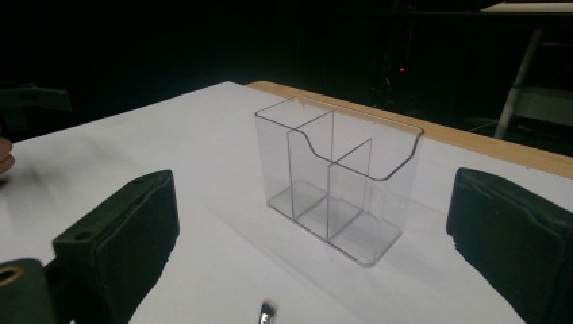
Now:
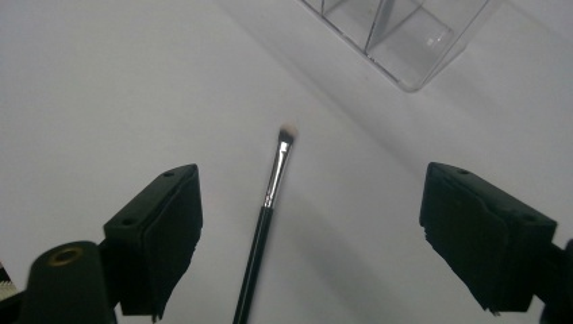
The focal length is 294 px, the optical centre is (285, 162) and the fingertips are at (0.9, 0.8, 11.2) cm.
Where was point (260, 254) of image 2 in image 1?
out of view
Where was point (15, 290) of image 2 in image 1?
out of view
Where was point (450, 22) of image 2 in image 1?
[386, 218]
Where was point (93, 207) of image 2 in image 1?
out of view
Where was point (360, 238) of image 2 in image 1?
out of view
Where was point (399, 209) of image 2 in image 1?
out of view
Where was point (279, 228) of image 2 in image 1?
out of view
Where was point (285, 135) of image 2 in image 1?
[267, 308]
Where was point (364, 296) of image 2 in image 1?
out of view
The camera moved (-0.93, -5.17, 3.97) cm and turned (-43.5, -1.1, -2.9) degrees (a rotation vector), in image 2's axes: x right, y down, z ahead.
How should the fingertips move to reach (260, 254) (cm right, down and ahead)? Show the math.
In image 1: out of view, so can't triangulate
Depth by eye: about 16.7 cm
Right of the camera = (x - centre x) * depth / focal length = (260 - 285) * 16.7 / 294 = -1.4 cm
Down from the camera = (y - centre y) * depth / focal length = (254 - 162) * 16.7 / 294 = 5.2 cm
Offset = (right, down, depth) - fingertips = (-1.4, 5.2, 16.7) - (0.9, 0.8, 11.2) = (-2.3, 4.4, 5.5) cm
Between the fingers? no
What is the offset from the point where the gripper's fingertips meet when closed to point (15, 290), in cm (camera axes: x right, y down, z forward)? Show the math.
In image 1: out of view, so can't triangulate
Depth by eye: about 16.7 cm
Right of the camera = (x - centre x) * depth / focal length = (15 - 285) * 16.7 / 294 = -15.3 cm
Down from the camera = (y - centre y) * depth / focal length = (290 - 162) * 16.7 / 294 = 7.3 cm
Offset = (right, down, depth) - fingertips = (-15.3, 7.3, 16.7) - (0.9, 0.8, 11.2) = (-16.2, 6.5, 5.5) cm
Between the fingers? no
